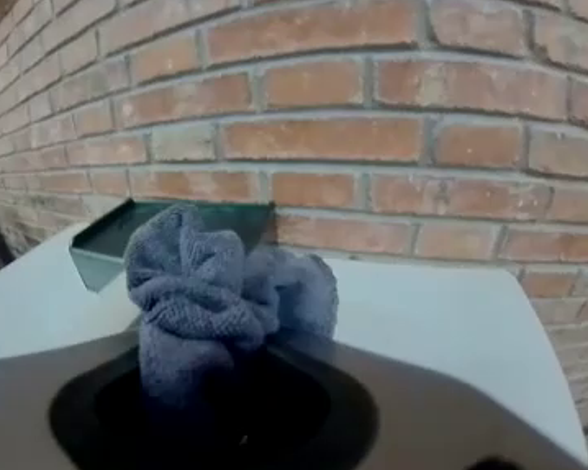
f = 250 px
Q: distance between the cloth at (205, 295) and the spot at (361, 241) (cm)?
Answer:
28.0
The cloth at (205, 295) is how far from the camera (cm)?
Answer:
7.9
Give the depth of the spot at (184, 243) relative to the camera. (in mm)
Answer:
90
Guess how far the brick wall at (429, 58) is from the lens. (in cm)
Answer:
21.1
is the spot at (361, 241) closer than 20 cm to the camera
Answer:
no
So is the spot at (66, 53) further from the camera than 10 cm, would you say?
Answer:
yes
